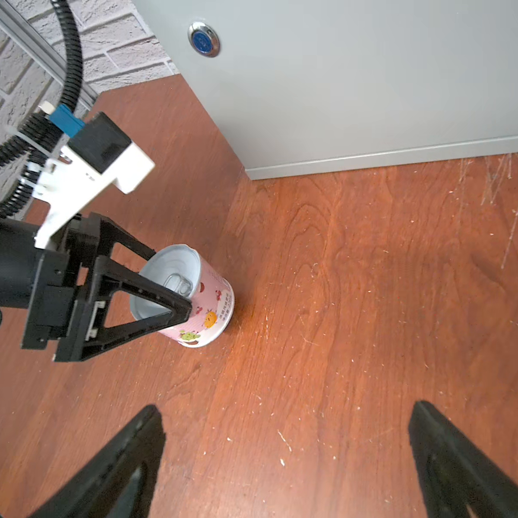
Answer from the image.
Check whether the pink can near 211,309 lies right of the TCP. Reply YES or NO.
NO.
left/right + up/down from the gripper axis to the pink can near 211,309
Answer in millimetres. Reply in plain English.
Shift 65 millimeters left and 76 millimeters down.
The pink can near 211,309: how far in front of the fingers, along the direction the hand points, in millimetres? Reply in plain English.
Around 155 millimeters forward.
